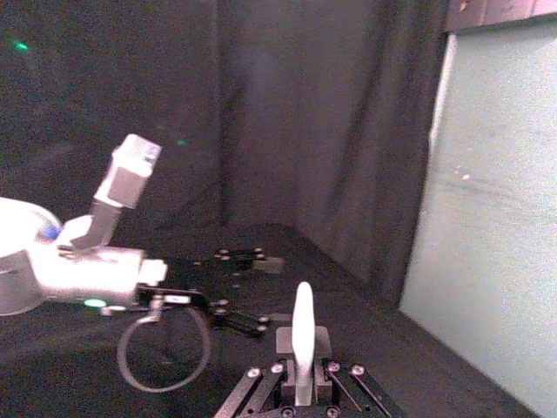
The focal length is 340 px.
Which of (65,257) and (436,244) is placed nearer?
(65,257)

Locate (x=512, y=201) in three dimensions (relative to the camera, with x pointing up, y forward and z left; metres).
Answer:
(0.016, 0.667, -0.460)

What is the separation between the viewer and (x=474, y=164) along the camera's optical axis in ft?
2.40

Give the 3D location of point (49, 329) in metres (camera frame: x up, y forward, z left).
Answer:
(-0.154, 0.436, 0.294)

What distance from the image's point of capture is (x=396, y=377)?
411 mm

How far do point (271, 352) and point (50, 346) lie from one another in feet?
0.88

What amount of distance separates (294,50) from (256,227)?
412 millimetres

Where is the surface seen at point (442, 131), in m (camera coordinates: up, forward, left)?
(0.182, 0.797, -0.384)

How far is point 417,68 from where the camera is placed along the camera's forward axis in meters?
0.76

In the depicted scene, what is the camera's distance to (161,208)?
2.494 ft

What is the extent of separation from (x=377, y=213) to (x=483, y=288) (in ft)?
0.94

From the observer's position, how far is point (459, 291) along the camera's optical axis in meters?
0.78

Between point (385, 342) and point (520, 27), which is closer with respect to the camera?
point (385, 342)

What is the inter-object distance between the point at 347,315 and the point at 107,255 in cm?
35.4

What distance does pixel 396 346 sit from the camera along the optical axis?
46.3 centimetres

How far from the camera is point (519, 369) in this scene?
0.68 m

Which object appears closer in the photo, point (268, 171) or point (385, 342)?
point (385, 342)

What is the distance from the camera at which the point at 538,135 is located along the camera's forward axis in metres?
0.62

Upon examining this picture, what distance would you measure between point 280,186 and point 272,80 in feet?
0.81

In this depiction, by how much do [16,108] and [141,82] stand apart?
0.22 metres

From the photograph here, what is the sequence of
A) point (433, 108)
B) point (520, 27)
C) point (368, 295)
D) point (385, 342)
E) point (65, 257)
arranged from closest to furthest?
point (65, 257) → point (385, 342) → point (368, 295) → point (520, 27) → point (433, 108)

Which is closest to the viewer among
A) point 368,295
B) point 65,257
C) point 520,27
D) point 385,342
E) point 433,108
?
point 65,257

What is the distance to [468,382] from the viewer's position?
0.41 meters
